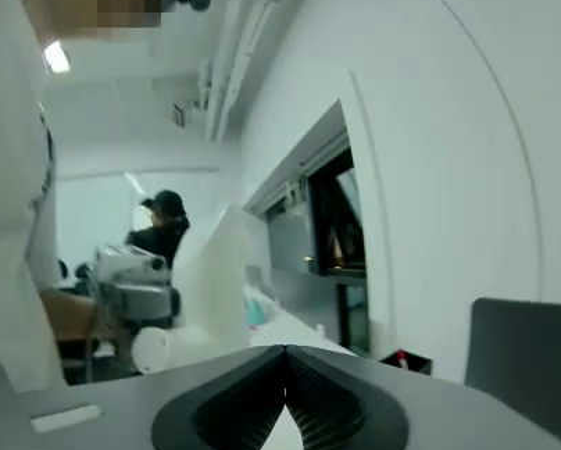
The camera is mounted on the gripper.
[request] Calculate the distance from the spot at pixel <260, 239> to the spot at pixel <365, 115>. In meters, please.
[reply] 2.31 metres
[request] Is it the spot at pixel <110, 139> or the spot at pixel <365, 115> that's farther from the camera?
[reply] The spot at pixel <110, 139>
[request] Give me the range from the camera to the spot at pixel <450, 338>. In meters, please.
[reply] 0.46 metres
[request] The spot at pixel <289, 288> and the spot at pixel <193, 81>: which of them is farther from the lens?
[reply] The spot at pixel <193, 81>
